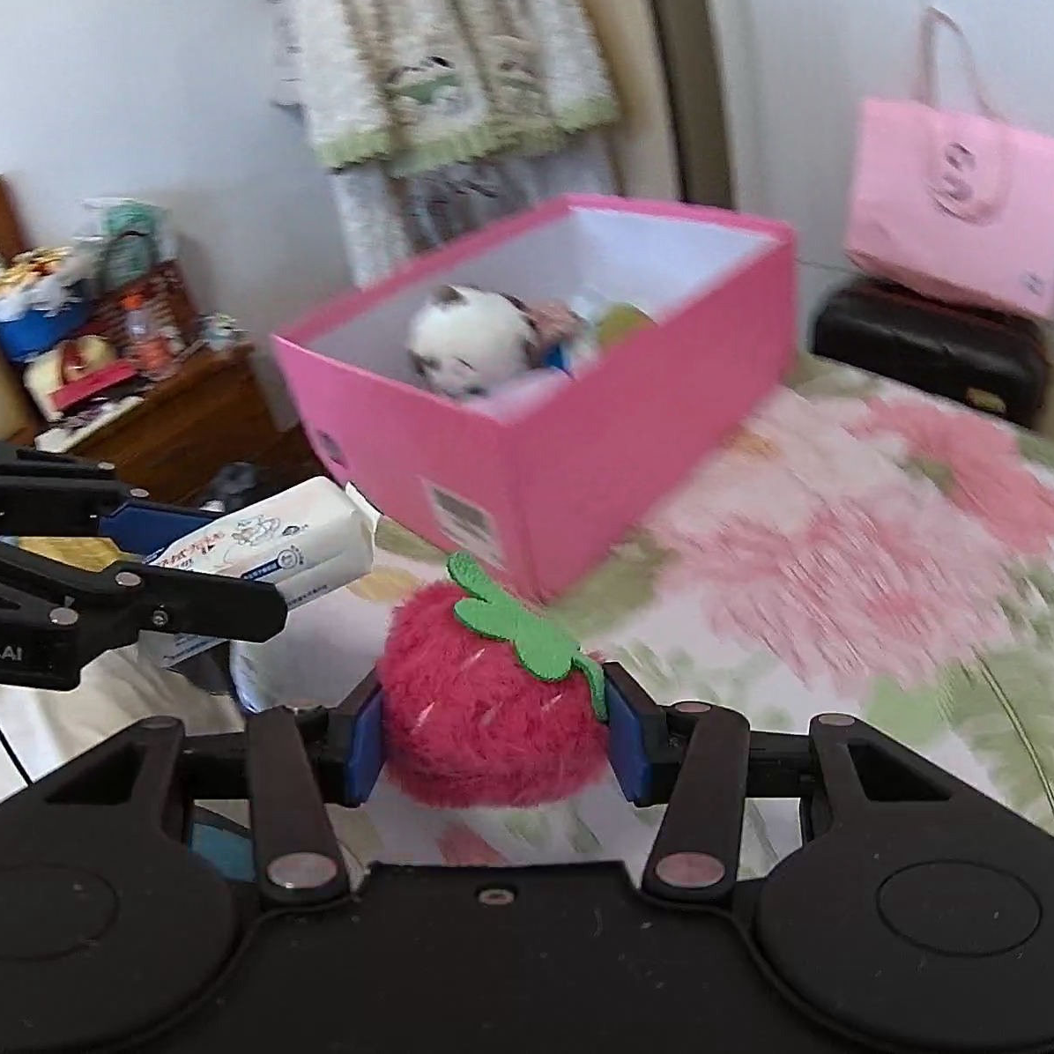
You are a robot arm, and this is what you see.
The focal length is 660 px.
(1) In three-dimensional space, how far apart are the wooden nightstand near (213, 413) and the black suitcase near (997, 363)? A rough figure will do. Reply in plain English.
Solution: roughly 51in
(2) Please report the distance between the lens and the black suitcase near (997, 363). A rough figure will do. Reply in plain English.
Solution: 25in, roughly.
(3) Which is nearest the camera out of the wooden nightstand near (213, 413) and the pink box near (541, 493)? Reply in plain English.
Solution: The pink box is closer to the camera.
